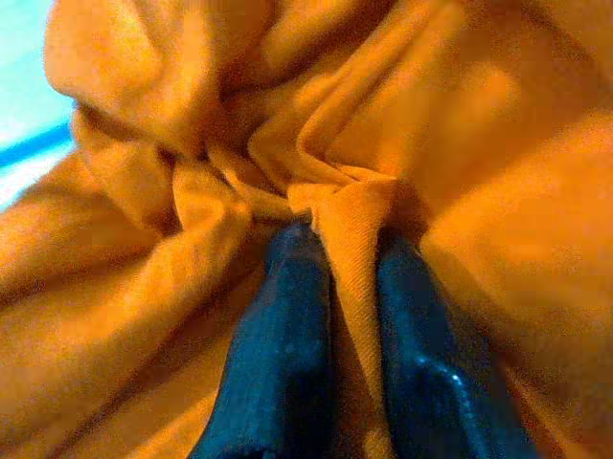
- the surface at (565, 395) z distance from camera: 6.5 centimetres
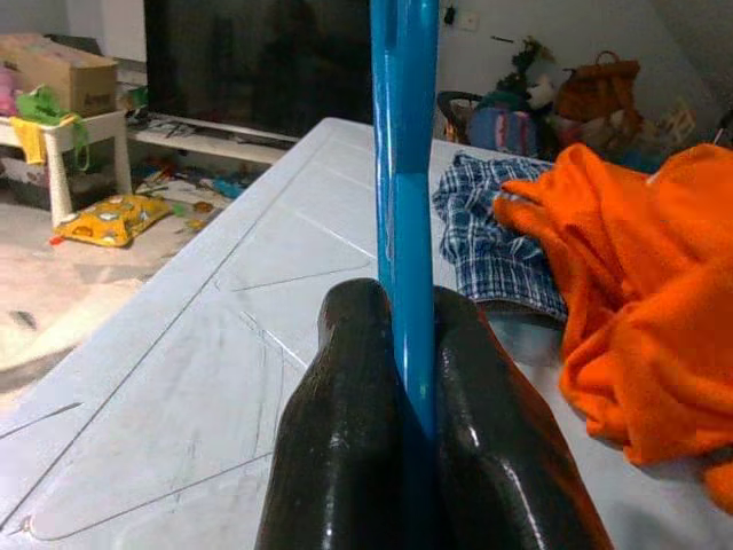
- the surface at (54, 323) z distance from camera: 130.8 centimetres
